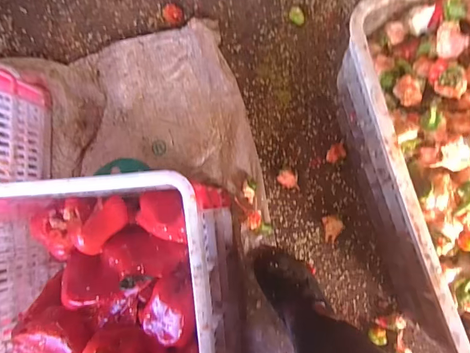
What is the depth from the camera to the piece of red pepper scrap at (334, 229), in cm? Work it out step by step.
Edges: (333, 215), (333, 244)
True size across the view: about 5.5 cm
Size in pixels = 244 - 215 = 29 px
Focal length: about 380 px
Distance = focal length * true size / size in pixels = 380 * 5.5 / 29 = 72.1 cm
